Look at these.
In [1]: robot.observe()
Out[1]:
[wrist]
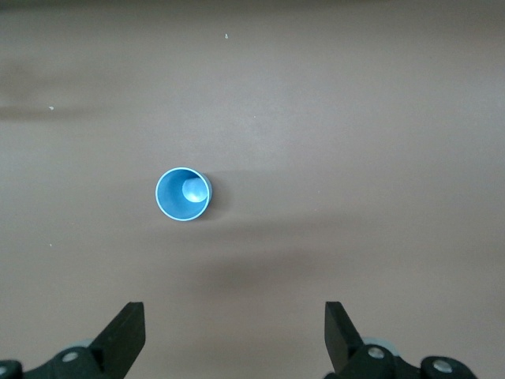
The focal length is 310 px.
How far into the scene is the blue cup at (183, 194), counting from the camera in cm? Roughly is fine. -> 55 centimetres from the camera.
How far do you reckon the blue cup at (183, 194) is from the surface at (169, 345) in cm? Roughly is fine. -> Close to 29 centimetres.
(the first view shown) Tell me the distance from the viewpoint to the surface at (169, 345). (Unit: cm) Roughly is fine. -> Close to 58 centimetres.
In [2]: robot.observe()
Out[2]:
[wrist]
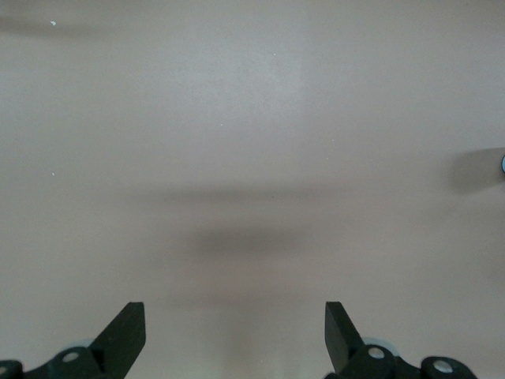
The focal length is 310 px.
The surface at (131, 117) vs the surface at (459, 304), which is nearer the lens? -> It looks like the surface at (131, 117) is nearer.
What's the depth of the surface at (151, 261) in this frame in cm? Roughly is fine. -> About 59 centimetres from the camera.
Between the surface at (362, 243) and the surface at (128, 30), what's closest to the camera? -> The surface at (128, 30) is closer to the camera.
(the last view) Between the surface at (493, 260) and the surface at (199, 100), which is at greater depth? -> Farther: the surface at (493, 260)
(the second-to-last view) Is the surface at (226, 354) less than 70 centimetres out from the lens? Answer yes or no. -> Yes
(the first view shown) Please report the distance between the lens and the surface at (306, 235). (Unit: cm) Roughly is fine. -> About 56 centimetres from the camera.
